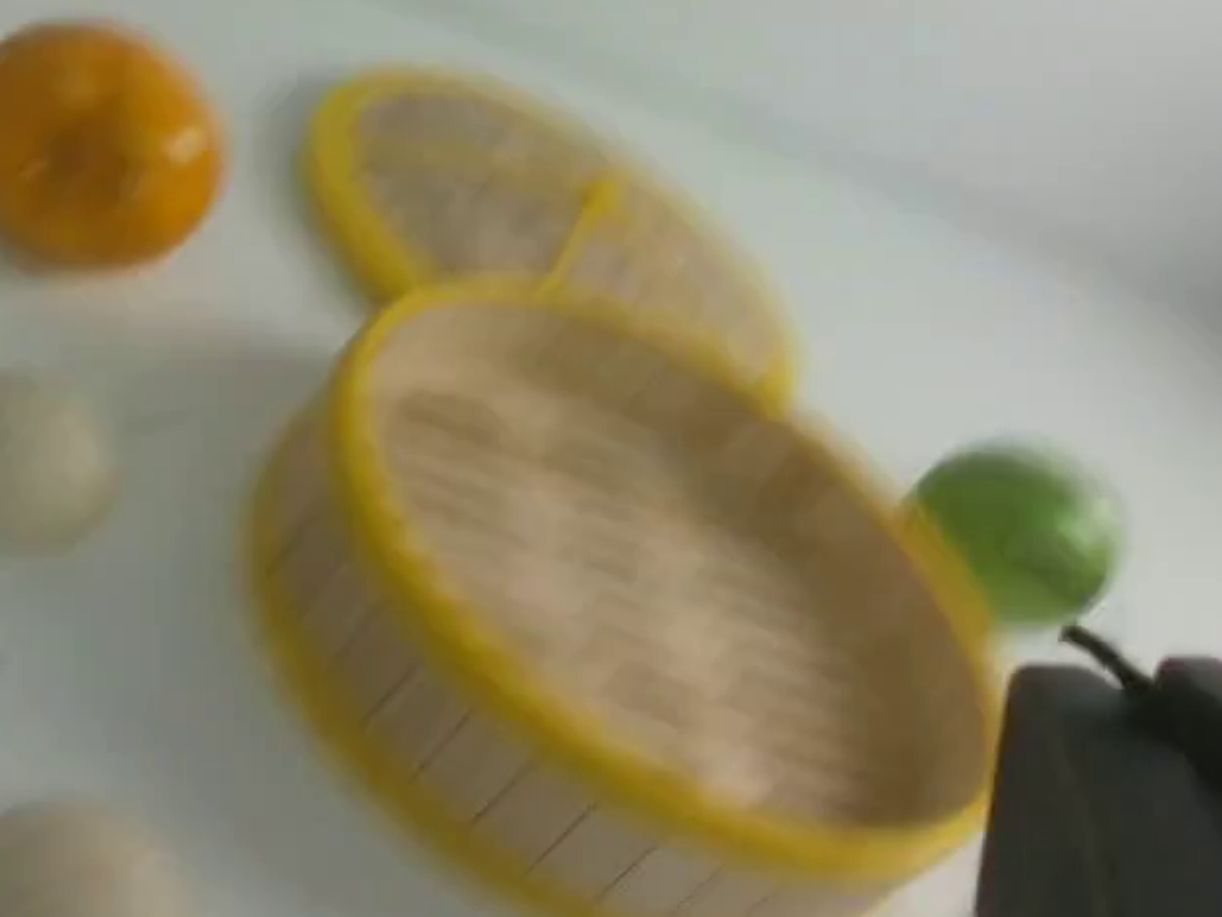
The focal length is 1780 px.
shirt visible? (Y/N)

N

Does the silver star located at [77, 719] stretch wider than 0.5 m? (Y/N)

I can't see the silver star here.

